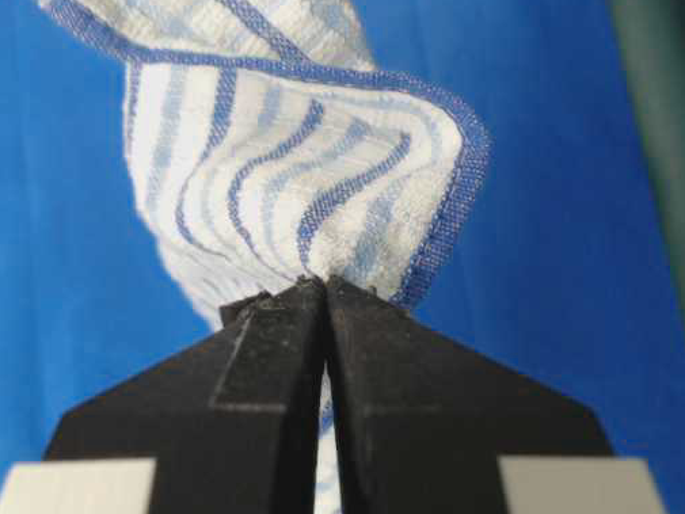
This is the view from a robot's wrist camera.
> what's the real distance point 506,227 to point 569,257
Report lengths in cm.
Approx. 4.6 cm.
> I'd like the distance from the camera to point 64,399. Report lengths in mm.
Approx. 494 mm.
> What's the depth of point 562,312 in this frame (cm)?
Approx. 57.4 cm.
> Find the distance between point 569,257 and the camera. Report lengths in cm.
Approx. 58.5 cm.
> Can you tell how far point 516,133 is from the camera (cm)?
Approx. 59.7 cm.
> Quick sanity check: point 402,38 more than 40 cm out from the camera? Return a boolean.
True
